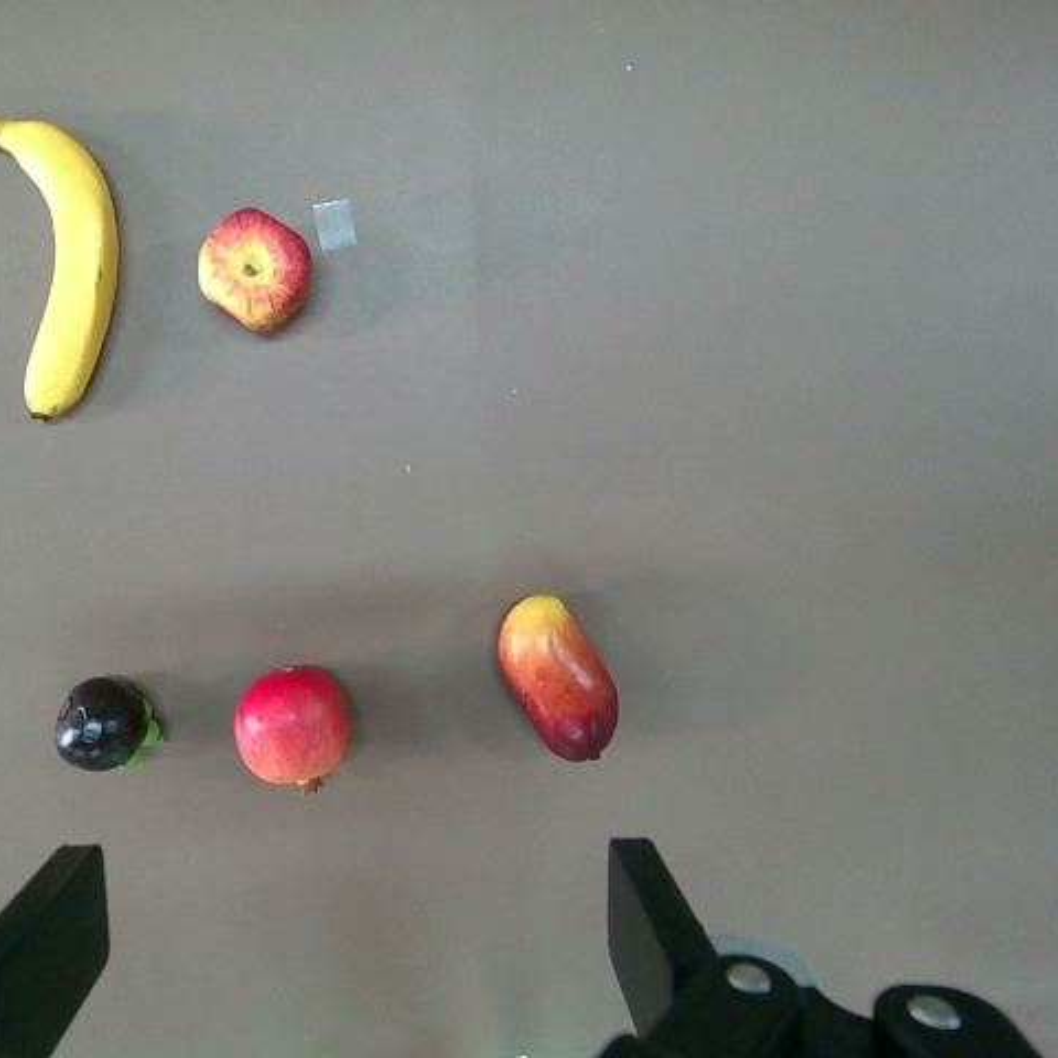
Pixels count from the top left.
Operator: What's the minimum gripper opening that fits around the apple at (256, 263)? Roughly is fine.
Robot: 3 in
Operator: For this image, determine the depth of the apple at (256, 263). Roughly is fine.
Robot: 20 in
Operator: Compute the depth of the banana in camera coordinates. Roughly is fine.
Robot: 21 in
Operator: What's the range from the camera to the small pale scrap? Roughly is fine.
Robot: 22 in
